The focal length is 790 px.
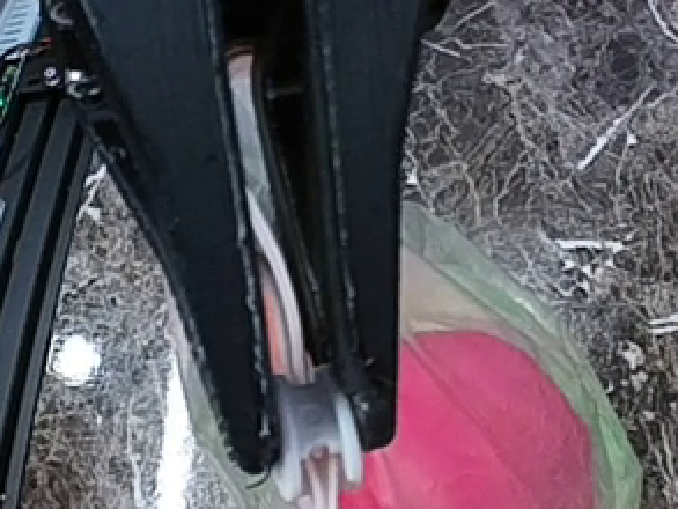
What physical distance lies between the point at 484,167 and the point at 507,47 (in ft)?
0.342

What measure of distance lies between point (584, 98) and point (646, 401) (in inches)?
8.11

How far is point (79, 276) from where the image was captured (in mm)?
476

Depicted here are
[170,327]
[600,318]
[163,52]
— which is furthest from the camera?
[170,327]

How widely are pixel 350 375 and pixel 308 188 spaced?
2.2 centimetres

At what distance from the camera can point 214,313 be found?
8.2 cm

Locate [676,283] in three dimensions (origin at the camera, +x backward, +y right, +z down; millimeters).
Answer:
(-412, 186, 20)

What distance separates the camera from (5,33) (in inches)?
24.31

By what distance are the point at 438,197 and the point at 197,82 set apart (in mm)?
395

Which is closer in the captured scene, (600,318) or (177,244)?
(177,244)

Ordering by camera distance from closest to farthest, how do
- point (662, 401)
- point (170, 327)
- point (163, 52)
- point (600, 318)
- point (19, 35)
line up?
point (163, 52) → point (662, 401) → point (600, 318) → point (170, 327) → point (19, 35)

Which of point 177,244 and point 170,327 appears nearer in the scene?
point 177,244

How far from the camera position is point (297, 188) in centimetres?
9.3

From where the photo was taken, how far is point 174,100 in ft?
0.260

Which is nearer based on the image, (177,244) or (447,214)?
(177,244)

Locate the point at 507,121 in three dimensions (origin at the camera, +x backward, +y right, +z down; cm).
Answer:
(-48.9, 10.7, -8.3)

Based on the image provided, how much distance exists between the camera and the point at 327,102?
8.3cm

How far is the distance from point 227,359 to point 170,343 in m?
0.372

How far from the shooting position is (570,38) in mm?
517

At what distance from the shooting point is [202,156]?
0.263 ft

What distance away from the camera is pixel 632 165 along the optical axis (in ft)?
1.497

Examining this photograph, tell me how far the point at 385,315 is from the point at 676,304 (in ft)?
1.199

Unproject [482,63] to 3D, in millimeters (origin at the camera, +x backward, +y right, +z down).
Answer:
(-517, 97, -127)
